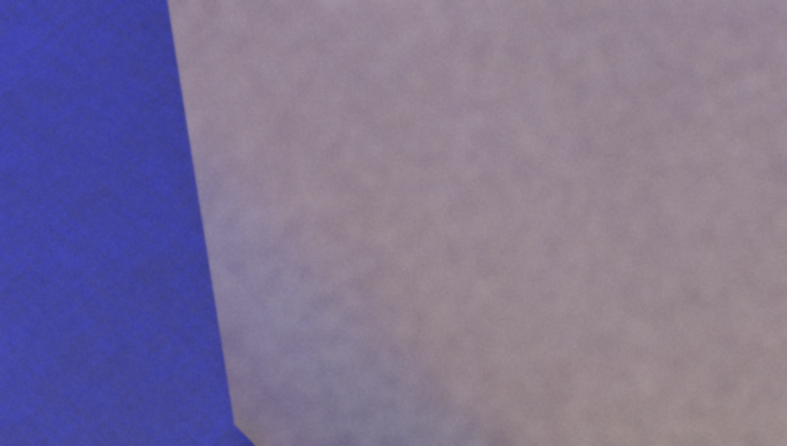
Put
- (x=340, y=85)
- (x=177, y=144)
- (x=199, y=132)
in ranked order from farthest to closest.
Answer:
(x=177, y=144)
(x=199, y=132)
(x=340, y=85)

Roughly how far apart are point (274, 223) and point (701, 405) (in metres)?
0.104

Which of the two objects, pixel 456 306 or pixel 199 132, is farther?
pixel 199 132

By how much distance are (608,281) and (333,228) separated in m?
0.073

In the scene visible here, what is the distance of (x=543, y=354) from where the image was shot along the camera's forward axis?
284mm

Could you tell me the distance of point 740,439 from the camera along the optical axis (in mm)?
253

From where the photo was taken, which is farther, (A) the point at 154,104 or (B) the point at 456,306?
(A) the point at 154,104

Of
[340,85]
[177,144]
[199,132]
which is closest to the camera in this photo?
[340,85]

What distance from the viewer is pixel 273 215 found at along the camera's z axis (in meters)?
0.335

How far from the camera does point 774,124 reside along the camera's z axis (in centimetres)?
20.8

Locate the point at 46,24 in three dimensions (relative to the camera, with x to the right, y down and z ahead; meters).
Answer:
(-0.088, -0.050, 0.495)

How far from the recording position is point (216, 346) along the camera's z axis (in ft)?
1.431

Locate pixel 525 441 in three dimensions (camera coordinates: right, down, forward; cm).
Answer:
(2.1, 3.4, 30.7)

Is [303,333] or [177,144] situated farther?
[177,144]

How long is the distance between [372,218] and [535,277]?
40 millimetres

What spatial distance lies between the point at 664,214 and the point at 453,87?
0.038m

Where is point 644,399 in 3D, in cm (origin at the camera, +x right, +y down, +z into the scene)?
(3.4, 2.4, 26.7)

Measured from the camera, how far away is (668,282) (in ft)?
0.800

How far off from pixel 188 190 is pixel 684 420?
0.222 meters

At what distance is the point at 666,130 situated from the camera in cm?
22.4

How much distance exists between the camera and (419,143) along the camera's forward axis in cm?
27.6

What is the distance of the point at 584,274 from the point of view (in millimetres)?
260

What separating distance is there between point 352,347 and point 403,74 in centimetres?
8.6
